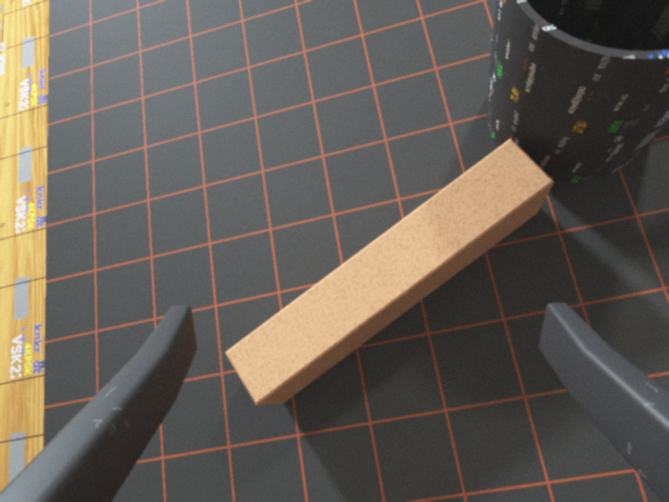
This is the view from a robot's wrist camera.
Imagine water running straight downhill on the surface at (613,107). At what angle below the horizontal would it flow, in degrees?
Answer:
89°.
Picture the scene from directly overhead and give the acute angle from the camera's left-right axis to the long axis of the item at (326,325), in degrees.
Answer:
35°.
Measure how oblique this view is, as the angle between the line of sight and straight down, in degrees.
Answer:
20°.
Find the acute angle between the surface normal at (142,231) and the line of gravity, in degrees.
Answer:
0°.
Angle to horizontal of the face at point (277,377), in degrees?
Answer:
0°.
